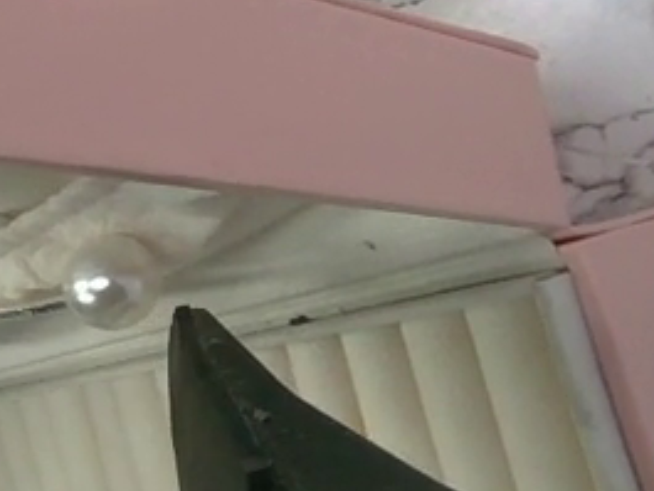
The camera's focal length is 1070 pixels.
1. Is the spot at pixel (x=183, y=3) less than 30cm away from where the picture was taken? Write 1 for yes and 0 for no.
1
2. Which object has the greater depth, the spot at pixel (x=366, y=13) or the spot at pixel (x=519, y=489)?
The spot at pixel (x=519, y=489), by depth.
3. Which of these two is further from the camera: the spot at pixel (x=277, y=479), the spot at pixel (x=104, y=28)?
The spot at pixel (x=104, y=28), it's more distant.
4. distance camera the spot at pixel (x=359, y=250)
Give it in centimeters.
That's 18.4cm.
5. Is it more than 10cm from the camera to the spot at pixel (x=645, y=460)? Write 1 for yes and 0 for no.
1
